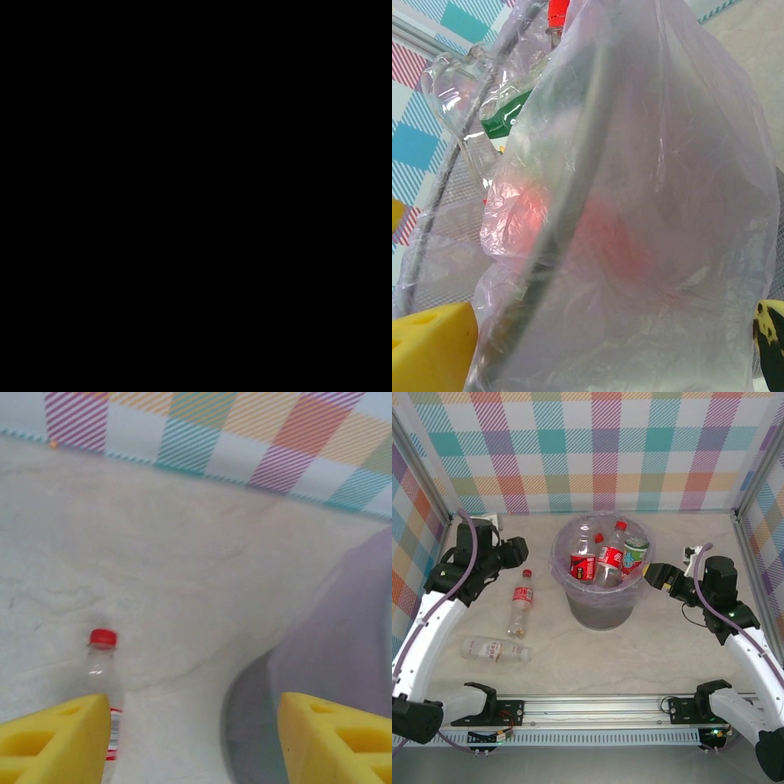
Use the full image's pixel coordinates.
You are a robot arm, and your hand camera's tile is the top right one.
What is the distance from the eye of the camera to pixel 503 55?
0.263 m

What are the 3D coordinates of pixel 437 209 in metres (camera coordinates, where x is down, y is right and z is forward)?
(0.011, -0.124, 0.272)

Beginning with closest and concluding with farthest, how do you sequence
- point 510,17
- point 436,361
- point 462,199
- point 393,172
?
point 436,361
point 510,17
point 462,199
point 393,172

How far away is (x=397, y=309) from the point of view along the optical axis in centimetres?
22.8

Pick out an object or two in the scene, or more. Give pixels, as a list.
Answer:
- bagged wall [637, 245]

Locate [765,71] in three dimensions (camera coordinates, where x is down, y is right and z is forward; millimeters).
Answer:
(-156, 222, 385)

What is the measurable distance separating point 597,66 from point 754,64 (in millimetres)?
418

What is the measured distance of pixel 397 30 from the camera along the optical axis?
751mm

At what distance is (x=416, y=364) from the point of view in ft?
0.228

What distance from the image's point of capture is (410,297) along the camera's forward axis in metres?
0.226

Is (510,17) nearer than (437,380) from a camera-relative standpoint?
No

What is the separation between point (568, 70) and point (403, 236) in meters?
0.775

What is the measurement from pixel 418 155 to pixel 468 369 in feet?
2.555

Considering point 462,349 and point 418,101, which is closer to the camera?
point 462,349

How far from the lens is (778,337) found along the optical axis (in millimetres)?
77

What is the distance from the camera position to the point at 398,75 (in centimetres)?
76.3

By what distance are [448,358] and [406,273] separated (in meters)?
0.182

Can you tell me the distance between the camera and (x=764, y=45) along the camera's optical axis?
1.308ft
